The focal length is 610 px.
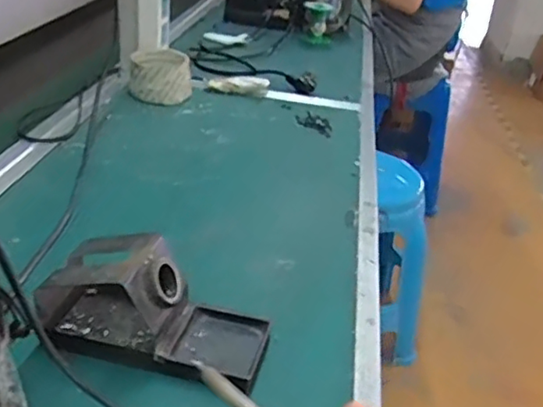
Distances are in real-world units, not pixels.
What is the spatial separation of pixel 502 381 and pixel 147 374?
4.369ft

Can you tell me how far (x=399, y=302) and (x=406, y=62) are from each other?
87.5 cm

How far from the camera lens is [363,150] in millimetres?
814

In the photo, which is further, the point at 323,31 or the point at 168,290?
the point at 323,31

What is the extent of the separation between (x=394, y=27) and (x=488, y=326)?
1066 mm

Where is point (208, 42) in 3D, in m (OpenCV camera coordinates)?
(-0.131, -0.334, 1.287)

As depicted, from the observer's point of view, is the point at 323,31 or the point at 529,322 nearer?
the point at 323,31

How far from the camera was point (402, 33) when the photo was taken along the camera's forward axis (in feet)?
7.07

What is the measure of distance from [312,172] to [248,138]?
0.10 m

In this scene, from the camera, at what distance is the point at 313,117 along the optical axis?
3.003 ft

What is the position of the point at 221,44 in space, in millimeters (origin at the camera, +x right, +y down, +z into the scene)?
(-102, -328, 1274)

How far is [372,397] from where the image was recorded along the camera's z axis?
1.398ft

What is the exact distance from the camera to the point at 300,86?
1.00 meters

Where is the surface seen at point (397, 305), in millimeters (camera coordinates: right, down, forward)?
(326, 265, 1560)

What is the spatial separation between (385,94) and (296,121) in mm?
1245

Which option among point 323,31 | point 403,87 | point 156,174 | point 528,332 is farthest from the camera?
point 403,87

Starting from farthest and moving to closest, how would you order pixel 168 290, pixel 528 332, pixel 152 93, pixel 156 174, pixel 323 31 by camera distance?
pixel 528 332, pixel 323 31, pixel 152 93, pixel 156 174, pixel 168 290

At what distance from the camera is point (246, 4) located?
4.711 ft

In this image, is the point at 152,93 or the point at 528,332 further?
the point at 528,332

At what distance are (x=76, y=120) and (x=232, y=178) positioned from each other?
0.23 m

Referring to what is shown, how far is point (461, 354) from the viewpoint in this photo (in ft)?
5.25

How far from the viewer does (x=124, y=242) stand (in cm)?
45.9

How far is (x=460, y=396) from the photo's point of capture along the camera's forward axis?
151.1 centimetres
